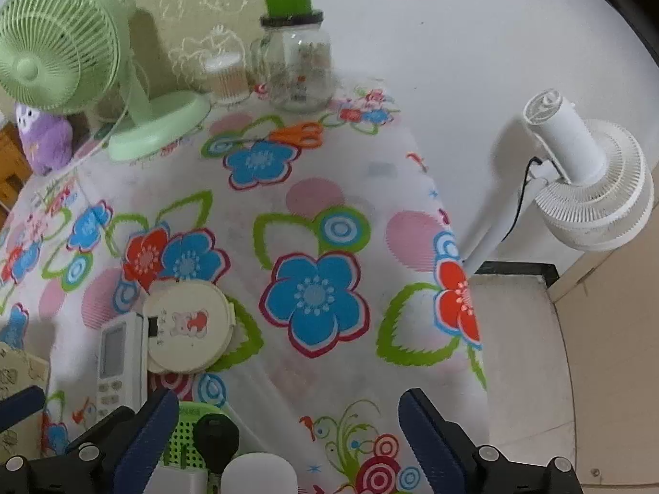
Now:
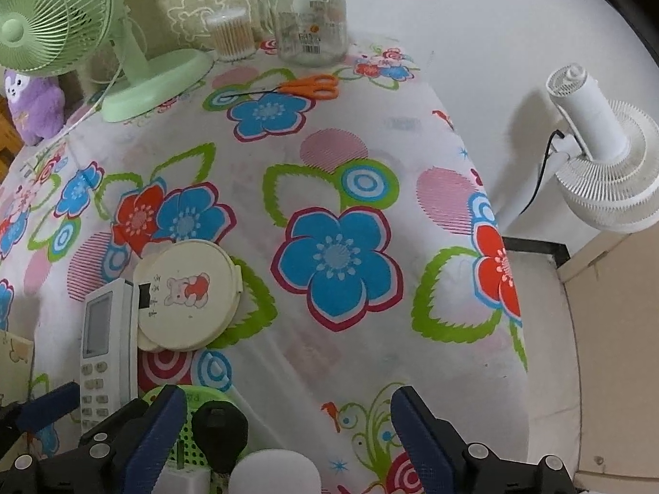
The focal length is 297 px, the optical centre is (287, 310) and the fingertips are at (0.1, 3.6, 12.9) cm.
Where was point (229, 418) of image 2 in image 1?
[224, 429]
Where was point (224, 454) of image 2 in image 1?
[219, 458]
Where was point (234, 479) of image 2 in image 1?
[225, 477]
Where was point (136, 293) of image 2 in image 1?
[146, 325]
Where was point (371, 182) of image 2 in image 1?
[346, 228]
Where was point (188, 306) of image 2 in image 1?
[190, 336]
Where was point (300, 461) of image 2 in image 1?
[280, 463]
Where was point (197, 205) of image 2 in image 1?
[197, 249]
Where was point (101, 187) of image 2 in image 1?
[110, 226]
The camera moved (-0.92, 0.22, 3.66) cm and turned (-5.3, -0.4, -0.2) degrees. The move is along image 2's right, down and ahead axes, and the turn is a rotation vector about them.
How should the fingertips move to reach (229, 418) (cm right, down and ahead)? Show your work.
Same point in image 1: (224, 429)
Lens distortion: too large to triangulate
Depth by eye ≈ 14.1 cm
Right of the camera ≈ -3.0 cm
Down from the camera ≈ 5.5 cm
Offset = (right, down, depth) − fingertips = (-3.0, 5.5, 14.1) − (0.1, 3.6, 12.9) = (-3.1, 1.9, 1.2) cm
Would the fingertips close on that exact spot? no
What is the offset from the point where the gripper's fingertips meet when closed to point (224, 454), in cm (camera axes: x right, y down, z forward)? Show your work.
Same point in image 1: (219, 458)
Lens distortion: too large to triangulate
Depth by eye ≈ 13.8 cm
Right of the camera ≈ -3.3 cm
Down from the camera ≈ 7.5 cm
Offset = (right, down, depth) − fingertips = (-3.3, 7.5, 13.8) − (0.1, 3.6, 12.9) = (-3.4, 3.9, 0.9) cm
Would the fingertips close on that exact spot? no
